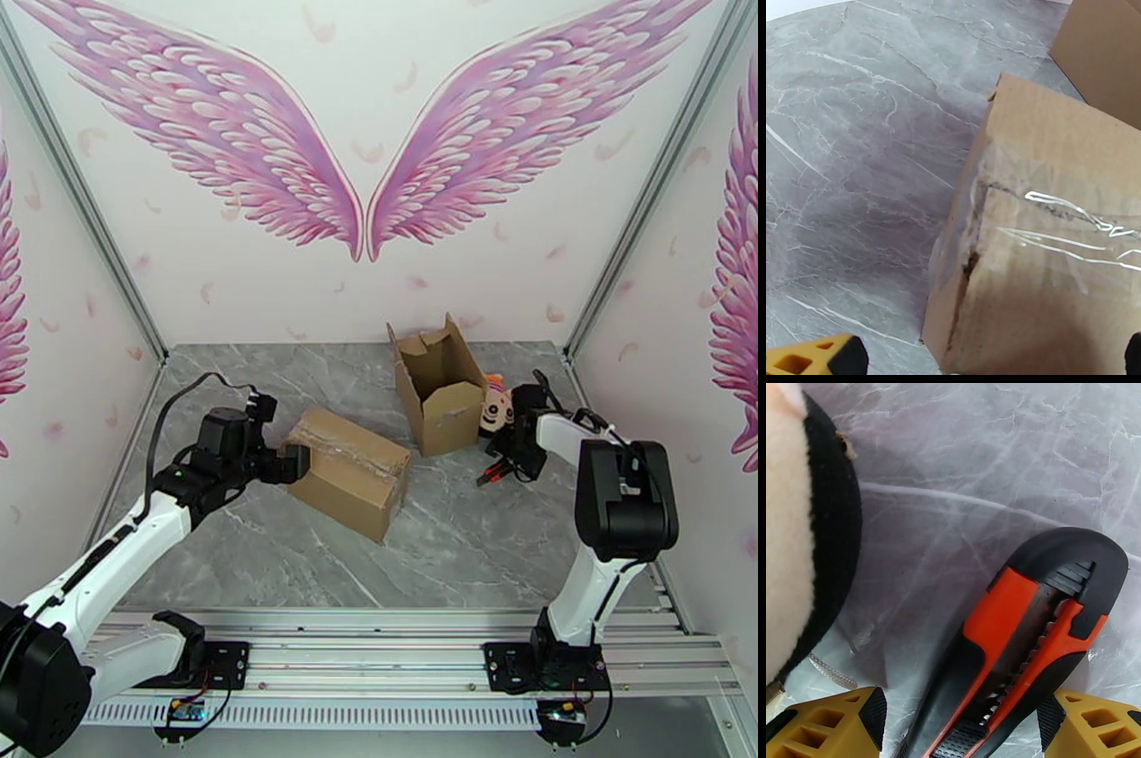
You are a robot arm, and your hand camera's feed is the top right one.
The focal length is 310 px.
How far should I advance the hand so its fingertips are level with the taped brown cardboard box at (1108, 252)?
About 3.9 cm.
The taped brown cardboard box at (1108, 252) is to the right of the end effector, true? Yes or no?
Yes.
